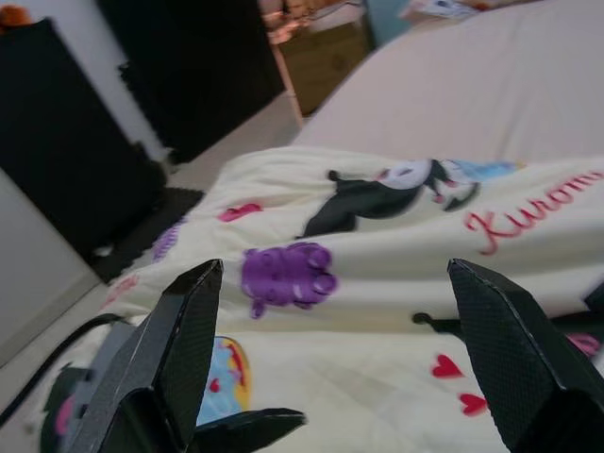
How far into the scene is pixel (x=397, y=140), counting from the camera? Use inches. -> 25.5
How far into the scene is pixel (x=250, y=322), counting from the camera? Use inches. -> 16.4
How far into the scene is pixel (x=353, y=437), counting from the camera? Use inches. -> 11.8
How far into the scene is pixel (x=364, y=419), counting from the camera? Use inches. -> 12.1
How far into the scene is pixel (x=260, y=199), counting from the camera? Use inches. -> 23.3
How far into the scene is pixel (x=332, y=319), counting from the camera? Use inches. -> 15.2
